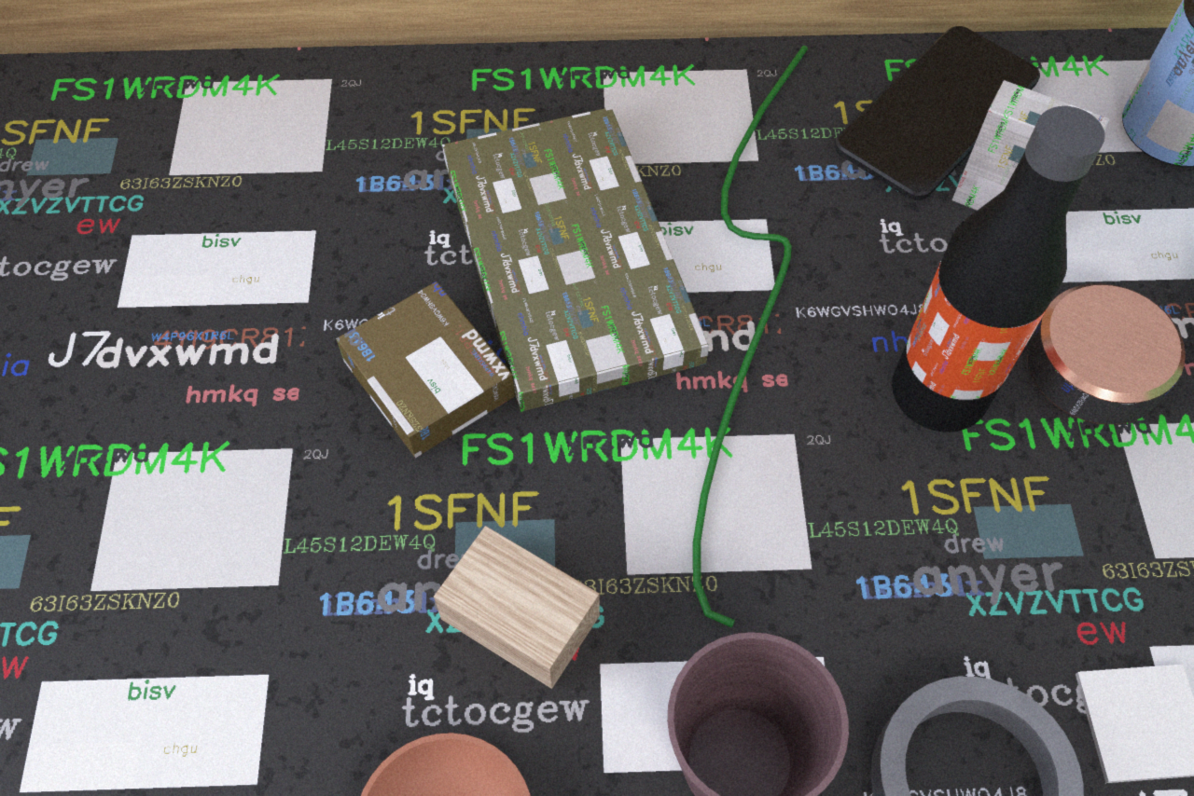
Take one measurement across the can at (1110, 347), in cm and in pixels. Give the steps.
Physical size ≈ 8.7 cm
Opposite edges: (1071, 415), (1141, 295)
Size in pixels = sqrt((1141 - 1071)^2 + (415 - 295)^2) = 139 px
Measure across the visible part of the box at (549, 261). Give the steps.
Physical size ≈ 12.1 cm
Opposite edges: (481, 282), (659, 228)
Size in pixels = sqrt((659 - 481)^2 + (282 - 228)^2) = 186 px
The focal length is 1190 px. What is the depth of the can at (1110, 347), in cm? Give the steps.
Distance from the camera = focal length * physical size / size in pixels = 1190 * 8.7 / 139 = 74.5 cm
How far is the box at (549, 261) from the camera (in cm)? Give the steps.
Distance from the camera = focal length * physical size / size in pixels = 1190 * 12.1 / 186 = 77.4 cm
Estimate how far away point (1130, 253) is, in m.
0.784
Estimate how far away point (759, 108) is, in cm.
84.2
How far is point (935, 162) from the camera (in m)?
0.812
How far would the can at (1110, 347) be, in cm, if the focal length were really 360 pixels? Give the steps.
Distance from the camera = focal length * physical size / size in pixels = 360 * 8.7 / 139 = 22.5 cm
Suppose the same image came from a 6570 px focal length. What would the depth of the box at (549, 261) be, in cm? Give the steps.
Distance from the camera = focal length * physical size / size in pixels = 6570 * 12.1 / 186 = 427.4 cm
